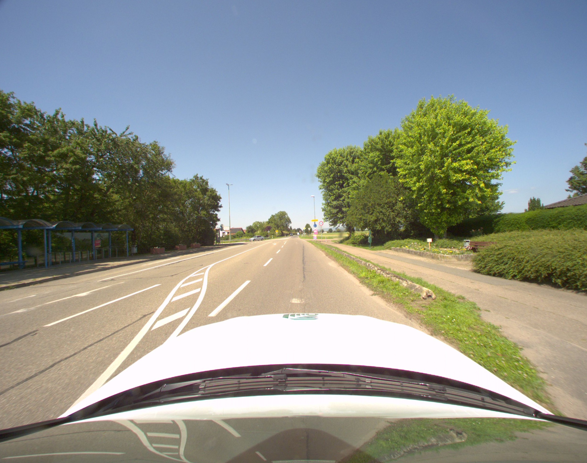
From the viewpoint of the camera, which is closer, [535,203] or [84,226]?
[84,226]

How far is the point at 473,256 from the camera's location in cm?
832

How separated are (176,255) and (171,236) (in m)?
6.93

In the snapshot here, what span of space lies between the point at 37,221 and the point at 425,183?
2639cm

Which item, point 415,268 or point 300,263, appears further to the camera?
point 300,263

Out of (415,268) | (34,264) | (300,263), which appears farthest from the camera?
(34,264)

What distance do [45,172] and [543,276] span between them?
2545 cm

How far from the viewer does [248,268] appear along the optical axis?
905cm

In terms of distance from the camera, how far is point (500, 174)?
1534cm

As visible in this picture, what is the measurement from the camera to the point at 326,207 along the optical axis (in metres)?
33.4

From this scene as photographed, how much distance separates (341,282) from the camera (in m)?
6.44

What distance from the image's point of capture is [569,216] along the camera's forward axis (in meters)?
13.5

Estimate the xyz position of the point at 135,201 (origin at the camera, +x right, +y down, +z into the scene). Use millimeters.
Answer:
(-14794, -2603, 19982)

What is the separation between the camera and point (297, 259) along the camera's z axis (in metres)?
11.9

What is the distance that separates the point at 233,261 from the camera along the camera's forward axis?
11755 mm

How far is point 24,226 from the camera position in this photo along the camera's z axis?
11.4m

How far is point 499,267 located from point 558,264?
65.3 inches

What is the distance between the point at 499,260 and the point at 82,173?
21.5 m

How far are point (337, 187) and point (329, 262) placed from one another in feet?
73.5

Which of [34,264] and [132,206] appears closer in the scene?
[34,264]

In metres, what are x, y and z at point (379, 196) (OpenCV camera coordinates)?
(7.67, -3.08, 20.50)

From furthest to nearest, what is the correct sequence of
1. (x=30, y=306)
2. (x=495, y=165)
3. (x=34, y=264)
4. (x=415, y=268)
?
1. (x=495, y=165)
2. (x=34, y=264)
3. (x=415, y=268)
4. (x=30, y=306)

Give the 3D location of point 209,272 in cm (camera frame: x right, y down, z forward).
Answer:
(-351, 167, 878)
